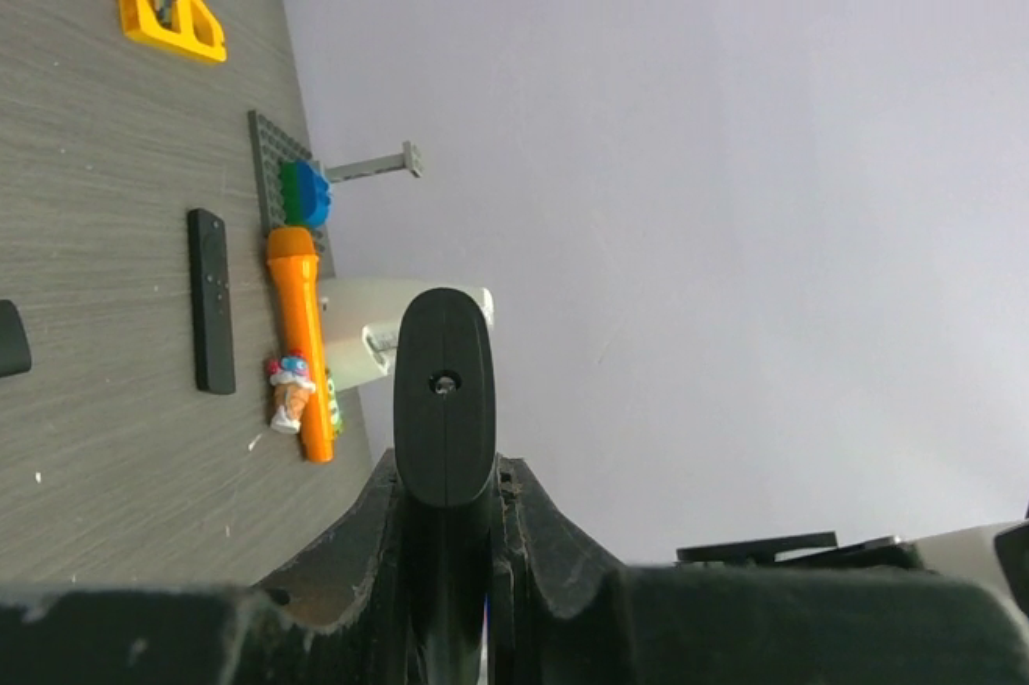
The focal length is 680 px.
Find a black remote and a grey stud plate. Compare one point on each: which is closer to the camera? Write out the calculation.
Black remote: pixel (211, 311), depth ≈ 53.8 cm
Grey stud plate: pixel (275, 149), depth ≈ 70.8 cm
Comparison: 53.8 < 70.8
Answer: black remote
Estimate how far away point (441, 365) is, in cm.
10.0
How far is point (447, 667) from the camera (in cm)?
11.9
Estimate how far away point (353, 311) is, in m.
0.736
